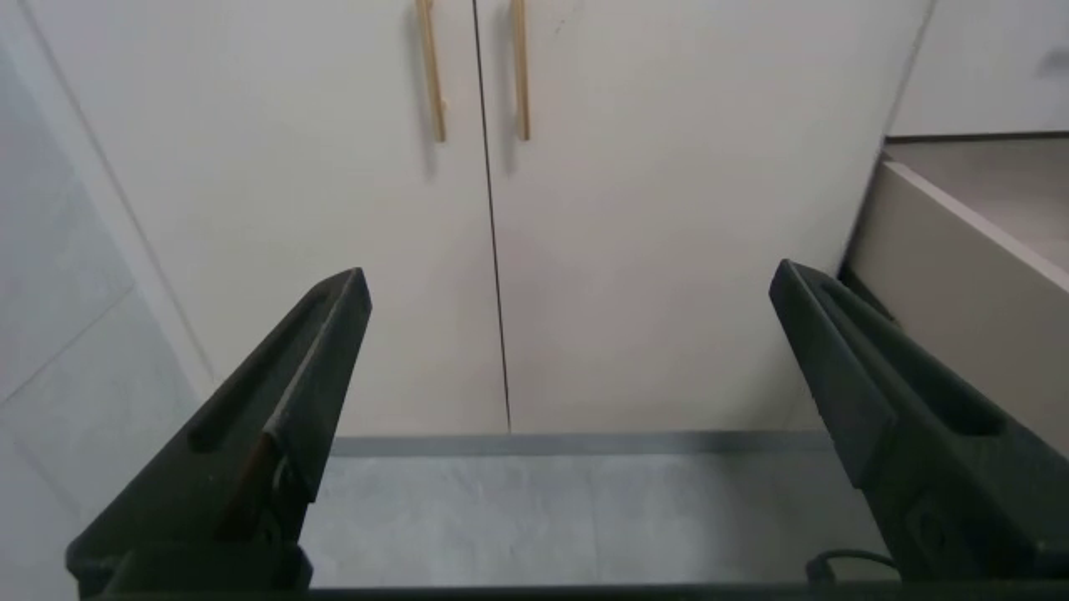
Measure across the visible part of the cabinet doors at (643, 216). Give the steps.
Physical size ≈ 41.5 cm
Endpoints: (495, 216), (856, 216)
Size in the image = 856 - 495 = 361 px
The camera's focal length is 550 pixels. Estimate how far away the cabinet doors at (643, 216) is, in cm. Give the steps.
Depth = focal length × physical size / size in the image = 550 × 41.5 / 361 = 63.2 cm
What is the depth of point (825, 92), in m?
0.536
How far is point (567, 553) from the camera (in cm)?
80.3
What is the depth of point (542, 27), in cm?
49.5
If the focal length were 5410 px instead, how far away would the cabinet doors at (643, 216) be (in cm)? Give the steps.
Depth = focal length × physical size / size in the image = 5410 × 41.5 / 361 = 621.9 cm
